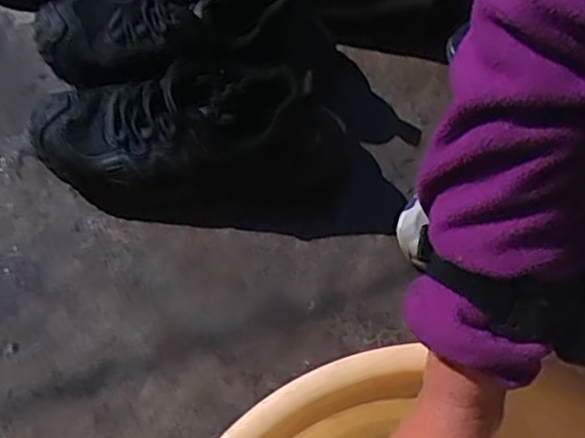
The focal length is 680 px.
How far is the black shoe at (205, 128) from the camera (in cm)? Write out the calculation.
Edges: (32, 148), (335, 122)
True size across the view: about 28.3 cm
Size in the image = sqrt((335 - 32)^2 + (148 - 122)^2) = 304 px
Distance from the camera = focal length * true size / size in the image = 680 * 28.3 / 304 = 63.3 cm
